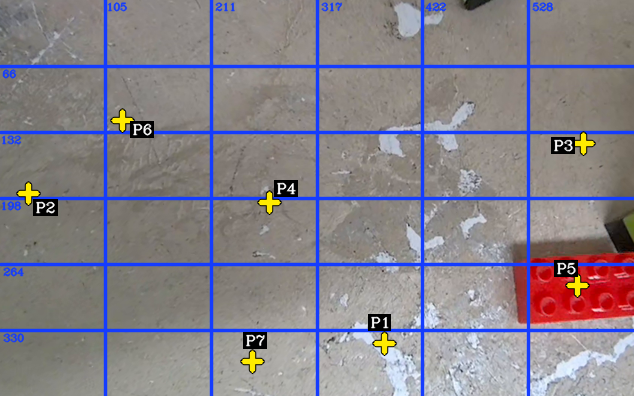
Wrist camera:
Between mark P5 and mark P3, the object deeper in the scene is mark P3.
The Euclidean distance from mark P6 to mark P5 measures 25 centimeters.
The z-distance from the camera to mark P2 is 28 centimeters.
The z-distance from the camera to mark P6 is 29 centimeters.
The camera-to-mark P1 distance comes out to 26 centimeters.
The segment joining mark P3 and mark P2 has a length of 30 centimeters.
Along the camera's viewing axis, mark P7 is 26 centimeters out.
